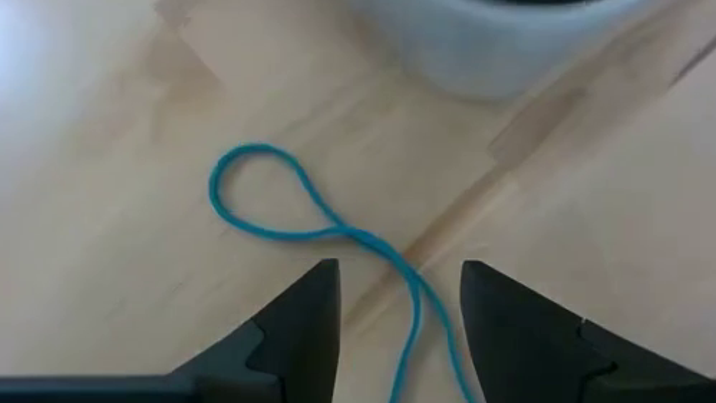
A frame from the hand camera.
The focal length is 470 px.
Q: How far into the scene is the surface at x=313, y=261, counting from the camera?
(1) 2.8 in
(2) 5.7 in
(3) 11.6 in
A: (2) 5.7 in
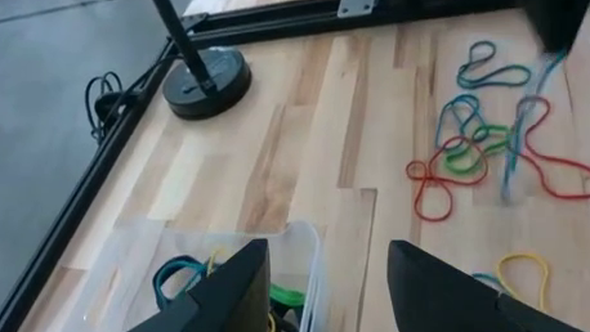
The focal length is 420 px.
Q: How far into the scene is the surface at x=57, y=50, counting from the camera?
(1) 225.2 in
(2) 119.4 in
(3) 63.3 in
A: (2) 119.4 in
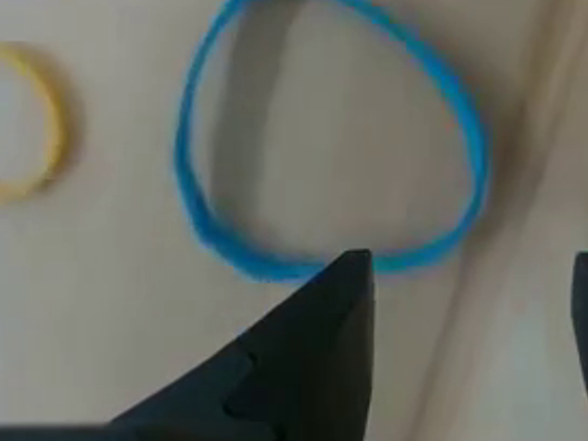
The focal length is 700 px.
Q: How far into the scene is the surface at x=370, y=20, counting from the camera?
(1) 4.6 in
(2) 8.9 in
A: (1) 4.6 in
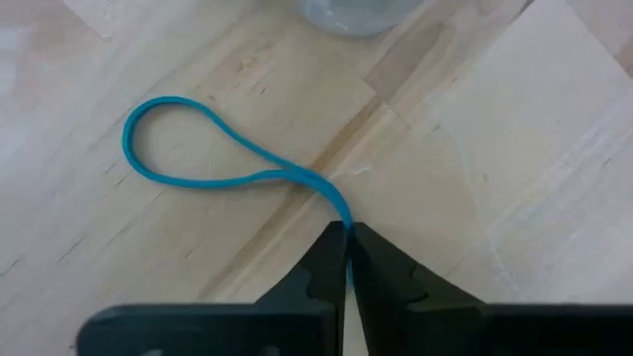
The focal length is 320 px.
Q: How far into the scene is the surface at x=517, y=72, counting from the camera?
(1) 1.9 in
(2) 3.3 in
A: (2) 3.3 in
